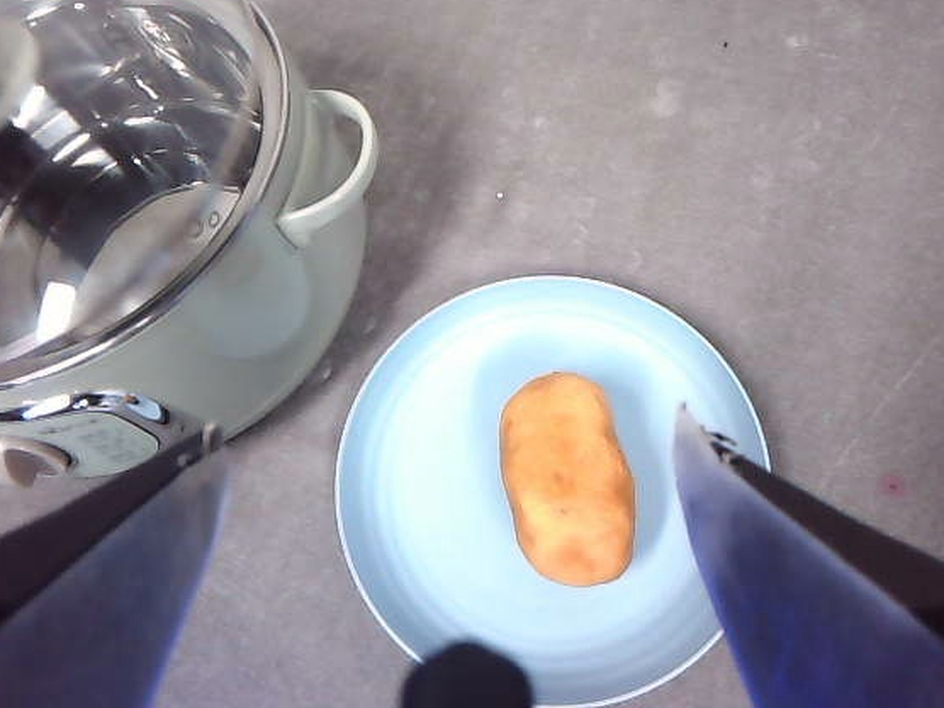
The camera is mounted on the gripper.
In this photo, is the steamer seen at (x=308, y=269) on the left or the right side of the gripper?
Left.
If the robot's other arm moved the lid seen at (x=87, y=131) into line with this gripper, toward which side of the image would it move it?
Right.
